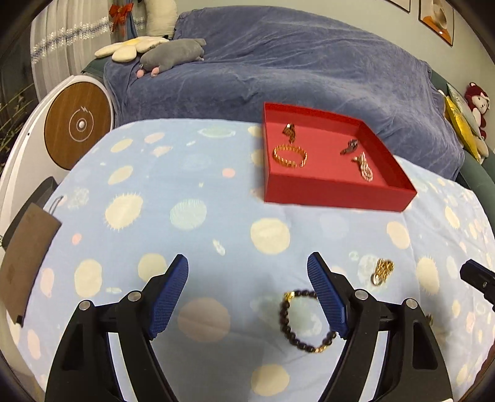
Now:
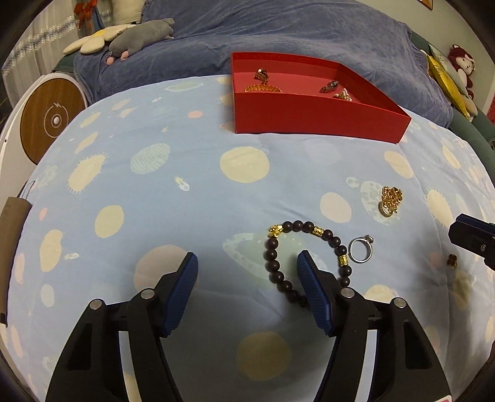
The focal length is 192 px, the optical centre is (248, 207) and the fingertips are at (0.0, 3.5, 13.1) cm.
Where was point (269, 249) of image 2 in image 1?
[283, 309]
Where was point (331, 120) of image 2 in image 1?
[345, 198]
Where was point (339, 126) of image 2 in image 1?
[352, 202]
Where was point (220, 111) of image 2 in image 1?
[251, 173]
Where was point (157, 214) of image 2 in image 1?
[197, 271]
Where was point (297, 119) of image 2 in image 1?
[318, 197]
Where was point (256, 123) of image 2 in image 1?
[283, 196]
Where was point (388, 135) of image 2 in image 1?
[394, 206]
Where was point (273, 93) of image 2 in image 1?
[301, 176]
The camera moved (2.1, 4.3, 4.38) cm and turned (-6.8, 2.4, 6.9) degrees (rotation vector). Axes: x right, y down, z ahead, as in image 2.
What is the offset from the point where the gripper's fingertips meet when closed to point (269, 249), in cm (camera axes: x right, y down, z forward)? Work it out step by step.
In image 1: (283, 309)
Lens distortion: too large to triangulate
Estimated depth ≈ 12.7 cm
Right of the camera = (x − centre x) × depth / focal length = (269 − 248) × 12.7 / 192 = 1.4 cm
Down from the camera = (y − centre y) × depth / focal length = (249 − 207) × 12.7 / 192 = 2.8 cm
From the fingertips = (right, down, depth) − fingertips = (1.4, 2.8, 12.7) − (0.0, 3.5, 13.1) = (1.4, -0.7, -0.4) cm
Between the fingers? yes
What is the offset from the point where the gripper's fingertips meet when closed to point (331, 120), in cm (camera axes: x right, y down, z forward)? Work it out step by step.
In image 1: (345, 198)
Lens distortion: too large to triangulate
Estimated depth ≈ 18.4 cm
Right of the camera ≈ 9.2 cm
Down from the camera ≈ -9.8 cm
From the fingertips = (right, down, depth) − fingertips = (9.2, -9.8, 18.4) − (0.0, 3.5, 13.1) = (9.2, -13.3, 5.3) cm
Between the fingers? no
